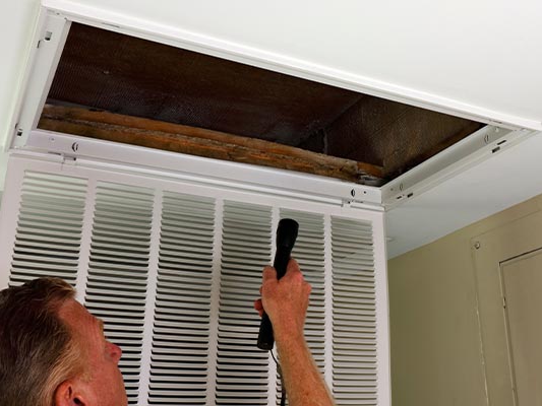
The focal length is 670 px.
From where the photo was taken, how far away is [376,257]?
4.91 ft

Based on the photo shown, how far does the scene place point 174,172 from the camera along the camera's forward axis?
132 cm

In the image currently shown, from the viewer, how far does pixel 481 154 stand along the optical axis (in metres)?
1.33

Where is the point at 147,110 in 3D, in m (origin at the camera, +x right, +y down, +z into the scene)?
(-0.26, -0.20, 1.44)

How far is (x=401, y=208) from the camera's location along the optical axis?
1.63 meters

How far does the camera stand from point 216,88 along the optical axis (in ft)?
4.47

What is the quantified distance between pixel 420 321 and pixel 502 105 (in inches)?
34.3

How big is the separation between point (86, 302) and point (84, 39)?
1.55 ft

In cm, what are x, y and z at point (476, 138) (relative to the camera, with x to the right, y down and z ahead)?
(40, -12, 131)

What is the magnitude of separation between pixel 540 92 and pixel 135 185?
0.74 m

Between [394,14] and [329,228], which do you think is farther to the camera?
[329,228]

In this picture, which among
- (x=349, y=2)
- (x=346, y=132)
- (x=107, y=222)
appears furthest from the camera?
(x=346, y=132)

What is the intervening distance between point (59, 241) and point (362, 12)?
668 millimetres

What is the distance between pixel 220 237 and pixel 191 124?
299mm

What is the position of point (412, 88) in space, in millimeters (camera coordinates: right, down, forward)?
(235, -190, 1127)

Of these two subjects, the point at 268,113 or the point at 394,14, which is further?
the point at 268,113

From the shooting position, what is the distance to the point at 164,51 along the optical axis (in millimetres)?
1238

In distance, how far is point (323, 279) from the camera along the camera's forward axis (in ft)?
4.63

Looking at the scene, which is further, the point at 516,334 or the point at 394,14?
the point at 516,334

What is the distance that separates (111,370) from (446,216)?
0.98 meters

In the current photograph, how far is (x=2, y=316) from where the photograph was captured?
98 centimetres

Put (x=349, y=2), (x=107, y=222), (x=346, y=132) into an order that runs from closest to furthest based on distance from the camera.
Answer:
1. (x=349, y=2)
2. (x=107, y=222)
3. (x=346, y=132)

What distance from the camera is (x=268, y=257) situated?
1.37 meters
